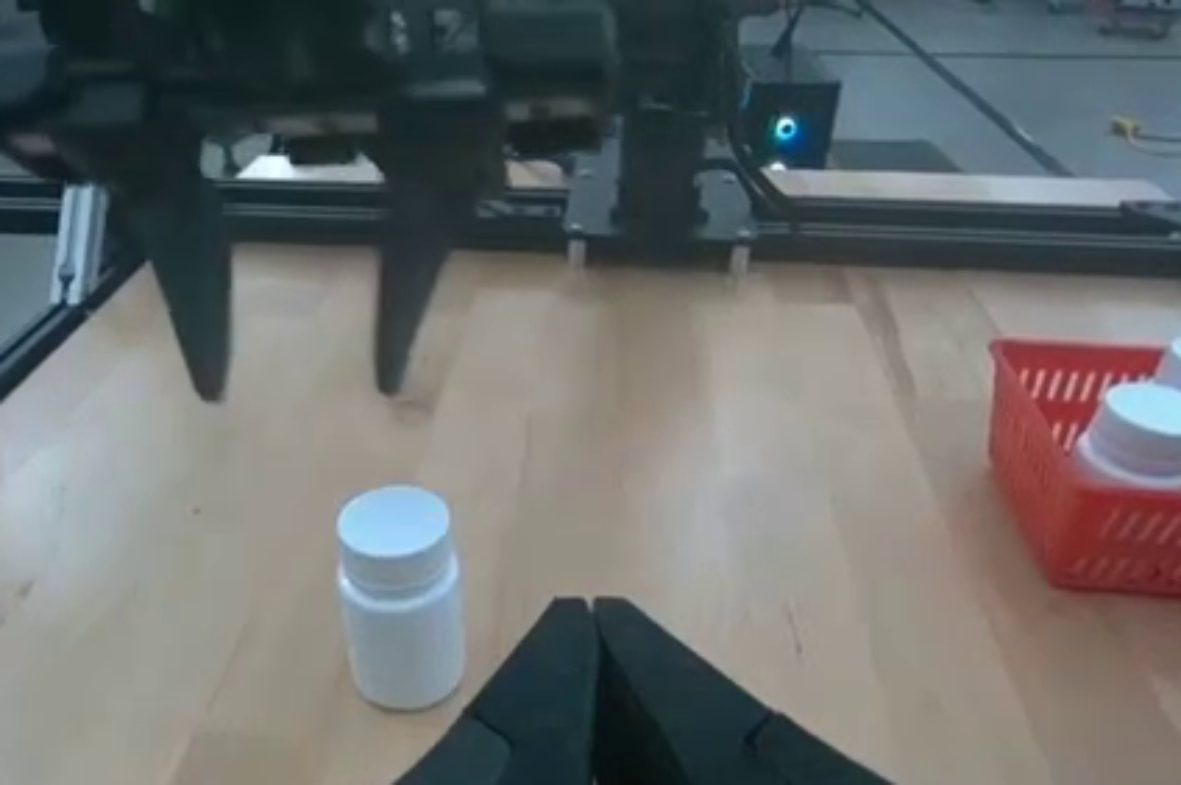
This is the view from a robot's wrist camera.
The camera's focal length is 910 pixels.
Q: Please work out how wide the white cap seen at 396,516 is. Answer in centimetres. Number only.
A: 3.3
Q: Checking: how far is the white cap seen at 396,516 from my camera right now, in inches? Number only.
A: 11.4
